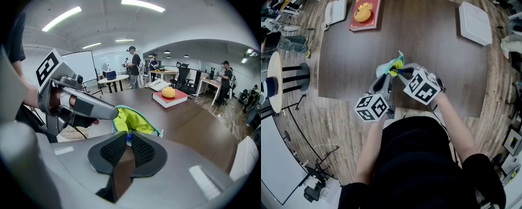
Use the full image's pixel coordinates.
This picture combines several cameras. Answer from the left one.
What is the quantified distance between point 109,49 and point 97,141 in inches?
216.04

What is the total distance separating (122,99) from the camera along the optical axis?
0.556 m

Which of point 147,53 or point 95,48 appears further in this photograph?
point 147,53

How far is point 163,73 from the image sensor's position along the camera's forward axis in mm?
2064

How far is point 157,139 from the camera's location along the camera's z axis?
7.0 centimetres

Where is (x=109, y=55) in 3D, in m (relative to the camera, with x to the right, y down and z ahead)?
(-1.539, -3.466, 3.779)

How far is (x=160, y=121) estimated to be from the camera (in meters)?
0.302

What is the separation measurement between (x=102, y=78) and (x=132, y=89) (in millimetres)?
4127

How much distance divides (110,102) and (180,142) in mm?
530

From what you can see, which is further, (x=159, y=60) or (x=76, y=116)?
(x=159, y=60)

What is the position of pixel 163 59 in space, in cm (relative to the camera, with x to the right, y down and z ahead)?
(299.5, -382.0, 444.3)

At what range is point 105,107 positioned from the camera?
101mm

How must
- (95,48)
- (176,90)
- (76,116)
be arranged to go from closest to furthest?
(76,116) → (176,90) → (95,48)

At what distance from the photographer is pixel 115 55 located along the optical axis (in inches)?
153.03

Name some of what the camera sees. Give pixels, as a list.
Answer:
- blue pen [128, 137]

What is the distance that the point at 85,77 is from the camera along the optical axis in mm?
1562

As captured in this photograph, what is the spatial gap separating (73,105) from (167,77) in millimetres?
3426

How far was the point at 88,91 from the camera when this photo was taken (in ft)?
11.714
